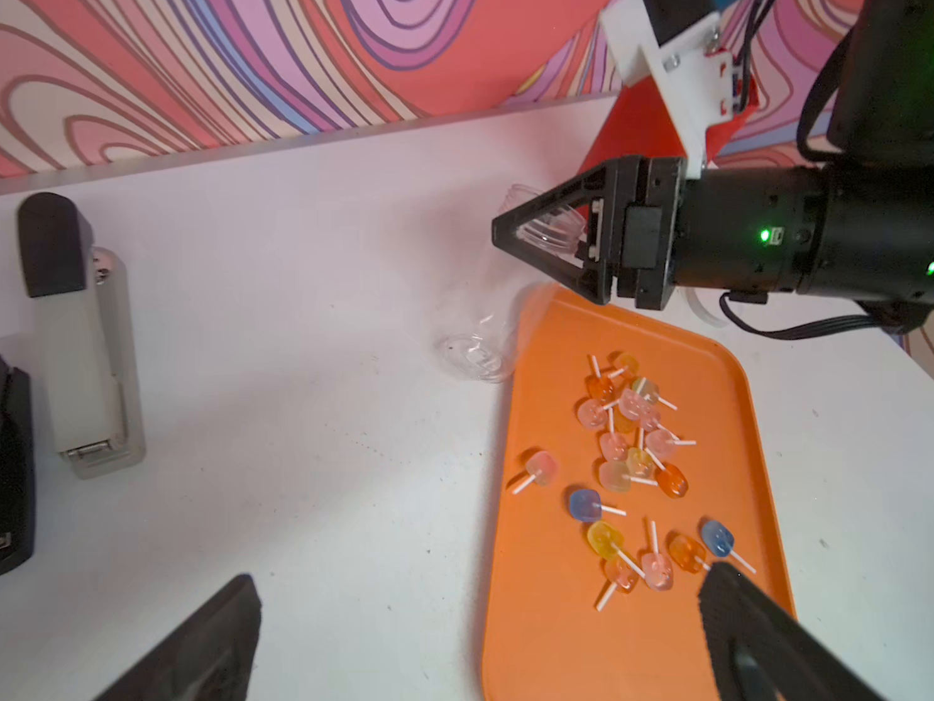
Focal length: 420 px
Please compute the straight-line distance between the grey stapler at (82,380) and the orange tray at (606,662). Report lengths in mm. 329
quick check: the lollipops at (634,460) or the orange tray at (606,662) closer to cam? orange tray
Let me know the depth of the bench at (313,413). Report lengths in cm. 28.3
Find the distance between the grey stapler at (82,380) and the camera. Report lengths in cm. 21.8
